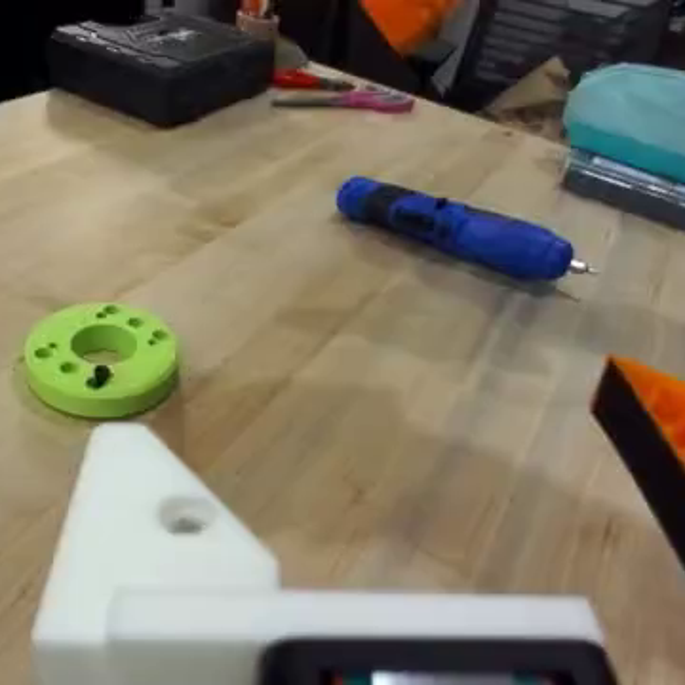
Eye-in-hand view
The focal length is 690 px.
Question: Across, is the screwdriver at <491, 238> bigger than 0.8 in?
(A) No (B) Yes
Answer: B

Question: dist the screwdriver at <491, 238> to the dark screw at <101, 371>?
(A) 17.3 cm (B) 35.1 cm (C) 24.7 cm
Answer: B

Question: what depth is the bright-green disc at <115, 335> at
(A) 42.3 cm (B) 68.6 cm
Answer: A

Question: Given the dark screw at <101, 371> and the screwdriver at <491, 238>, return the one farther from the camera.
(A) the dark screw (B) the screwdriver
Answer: B

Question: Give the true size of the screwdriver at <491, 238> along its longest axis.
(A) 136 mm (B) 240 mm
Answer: B

